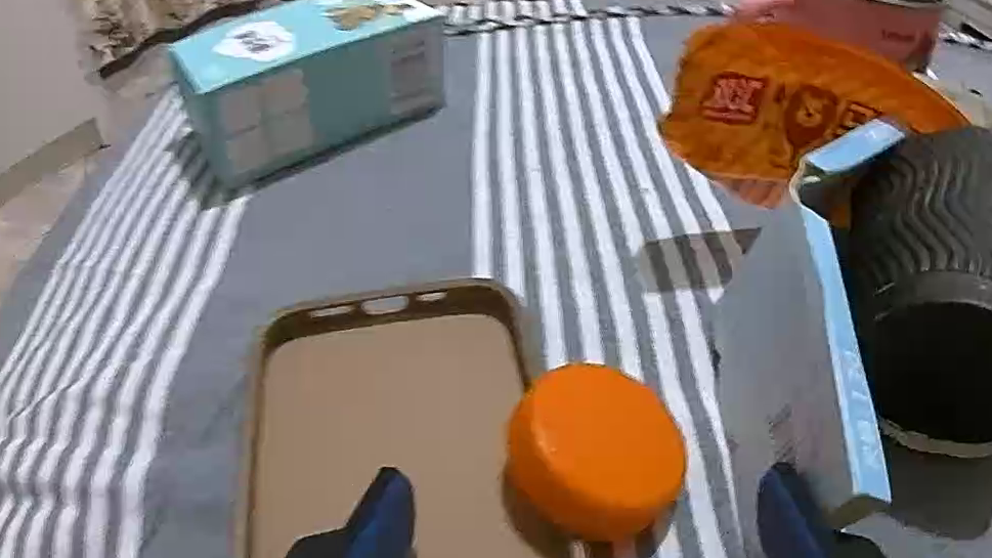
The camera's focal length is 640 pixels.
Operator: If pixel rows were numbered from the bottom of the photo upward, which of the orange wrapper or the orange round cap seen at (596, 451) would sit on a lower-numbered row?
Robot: the orange round cap
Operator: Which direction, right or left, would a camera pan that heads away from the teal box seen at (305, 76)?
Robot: right
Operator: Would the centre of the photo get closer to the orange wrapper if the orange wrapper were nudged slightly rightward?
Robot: no
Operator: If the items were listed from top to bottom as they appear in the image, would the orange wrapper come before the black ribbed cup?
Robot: yes
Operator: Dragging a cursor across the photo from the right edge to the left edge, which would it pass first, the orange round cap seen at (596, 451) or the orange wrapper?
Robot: the orange wrapper
